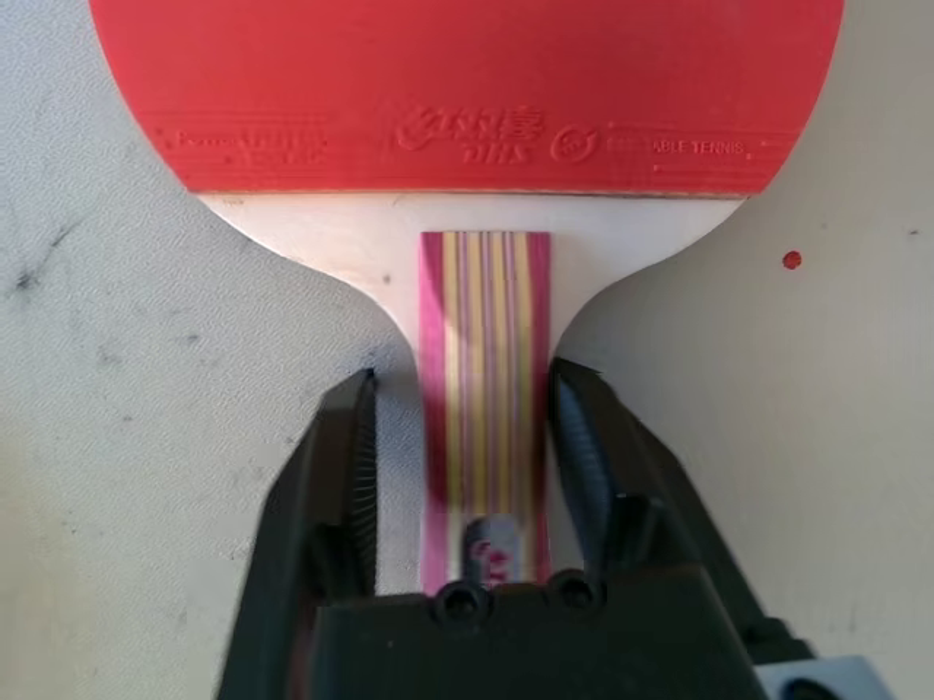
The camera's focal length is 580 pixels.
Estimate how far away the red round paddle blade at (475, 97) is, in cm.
10.9
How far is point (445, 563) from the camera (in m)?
0.122
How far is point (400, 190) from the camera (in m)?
0.112
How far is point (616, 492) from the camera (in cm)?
8.9
